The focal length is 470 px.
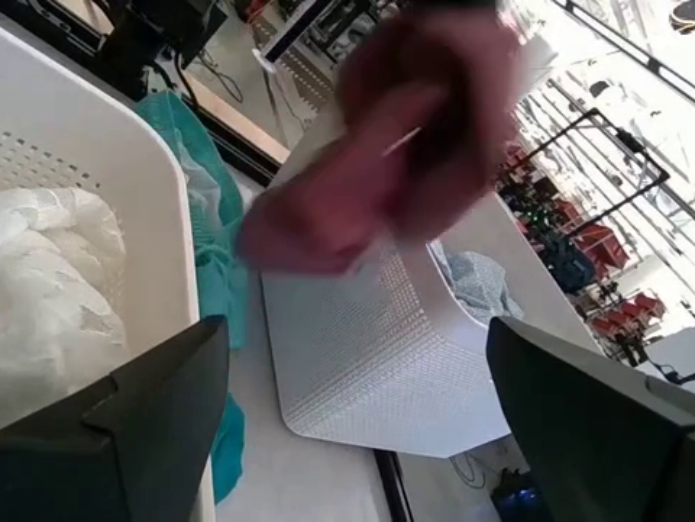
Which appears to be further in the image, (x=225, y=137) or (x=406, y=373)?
(x=225, y=137)

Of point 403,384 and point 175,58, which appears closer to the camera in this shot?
point 403,384

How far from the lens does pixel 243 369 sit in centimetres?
44.6

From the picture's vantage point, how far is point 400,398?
0.413 metres

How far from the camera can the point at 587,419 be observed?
0.246ft

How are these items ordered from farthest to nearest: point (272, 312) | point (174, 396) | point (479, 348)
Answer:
point (272, 312) → point (479, 348) → point (174, 396)

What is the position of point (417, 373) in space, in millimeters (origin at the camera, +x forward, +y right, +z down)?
(376, 55, 90)

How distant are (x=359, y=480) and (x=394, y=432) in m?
0.064

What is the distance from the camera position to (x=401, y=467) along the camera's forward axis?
0.545 meters

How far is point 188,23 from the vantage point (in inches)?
19.78

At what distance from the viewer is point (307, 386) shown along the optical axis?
42.9 centimetres

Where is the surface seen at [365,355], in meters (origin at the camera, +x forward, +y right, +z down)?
(0.381, 0.014, 0.077)

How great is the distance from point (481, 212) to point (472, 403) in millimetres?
345

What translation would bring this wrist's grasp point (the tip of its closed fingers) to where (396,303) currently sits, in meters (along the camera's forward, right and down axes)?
(0.261, 0.035, 0.015)

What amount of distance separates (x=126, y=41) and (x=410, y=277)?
416mm

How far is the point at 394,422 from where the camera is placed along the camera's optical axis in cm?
45.9

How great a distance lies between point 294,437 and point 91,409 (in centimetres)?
41.6

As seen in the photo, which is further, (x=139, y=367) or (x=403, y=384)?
(x=403, y=384)

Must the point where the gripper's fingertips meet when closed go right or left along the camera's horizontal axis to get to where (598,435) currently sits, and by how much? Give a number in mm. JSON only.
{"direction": "right", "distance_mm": 35}

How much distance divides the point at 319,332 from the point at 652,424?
0.384m

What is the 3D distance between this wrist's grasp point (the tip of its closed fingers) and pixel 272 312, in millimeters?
413

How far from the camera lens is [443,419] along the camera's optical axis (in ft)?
1.533

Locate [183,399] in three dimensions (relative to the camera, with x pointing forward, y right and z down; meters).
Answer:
(0.076, -0.028, 0.023)

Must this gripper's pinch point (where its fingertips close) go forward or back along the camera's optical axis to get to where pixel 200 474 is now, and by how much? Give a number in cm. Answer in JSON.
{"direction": "back", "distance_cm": 2.4}

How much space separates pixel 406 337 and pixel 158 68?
441 millimetres

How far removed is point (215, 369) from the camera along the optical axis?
0.091m

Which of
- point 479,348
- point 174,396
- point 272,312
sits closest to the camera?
point 174,396
